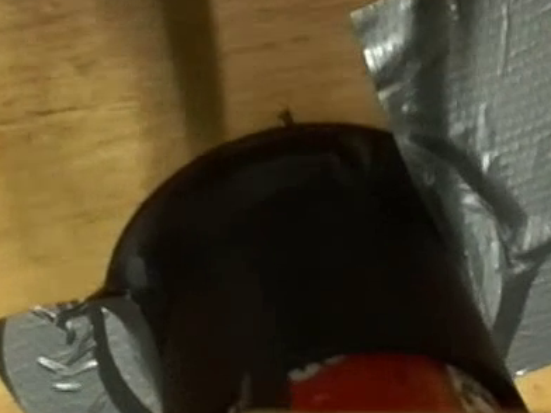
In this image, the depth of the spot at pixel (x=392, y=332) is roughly 8.0 inches.
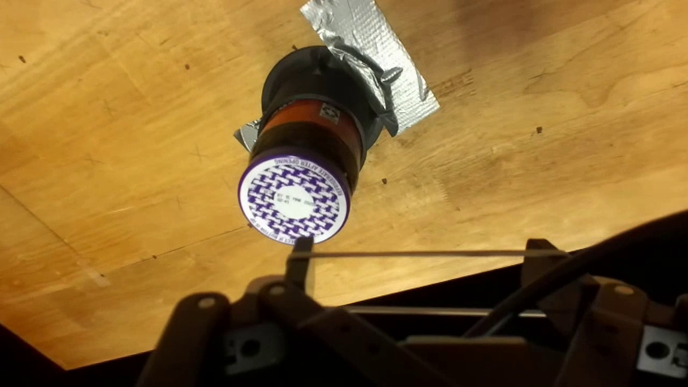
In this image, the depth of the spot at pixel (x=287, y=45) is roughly 12.2 inches.
